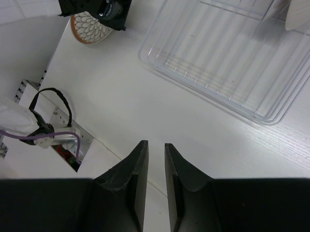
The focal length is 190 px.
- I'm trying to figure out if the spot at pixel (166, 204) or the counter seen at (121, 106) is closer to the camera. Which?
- the spot at pixel (166, 204)
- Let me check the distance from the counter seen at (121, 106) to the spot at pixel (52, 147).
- 314mm
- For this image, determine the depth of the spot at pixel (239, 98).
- 426mm
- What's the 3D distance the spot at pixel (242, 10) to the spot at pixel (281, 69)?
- 162mm
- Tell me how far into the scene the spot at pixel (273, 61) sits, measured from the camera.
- 404mm
